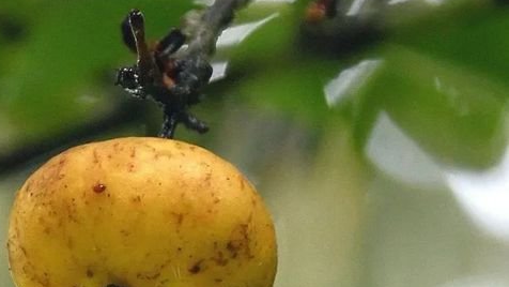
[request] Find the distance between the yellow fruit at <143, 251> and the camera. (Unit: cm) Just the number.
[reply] 25.0
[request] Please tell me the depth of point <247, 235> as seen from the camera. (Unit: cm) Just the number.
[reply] 25.1
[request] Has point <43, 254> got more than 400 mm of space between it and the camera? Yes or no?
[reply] no
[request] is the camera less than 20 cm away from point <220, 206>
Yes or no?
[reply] no
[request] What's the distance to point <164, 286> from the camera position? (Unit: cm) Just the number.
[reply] 25.3
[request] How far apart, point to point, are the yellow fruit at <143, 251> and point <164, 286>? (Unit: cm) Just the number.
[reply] 0.7
